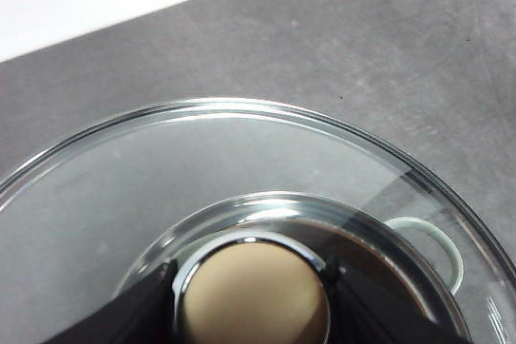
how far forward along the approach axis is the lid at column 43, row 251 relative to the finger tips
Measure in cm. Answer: 29.0 cm
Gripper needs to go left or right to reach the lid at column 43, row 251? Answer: left
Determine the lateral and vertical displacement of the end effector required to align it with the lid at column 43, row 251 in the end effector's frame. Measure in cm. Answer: left by 22.1 cm, down by 15.4 cm
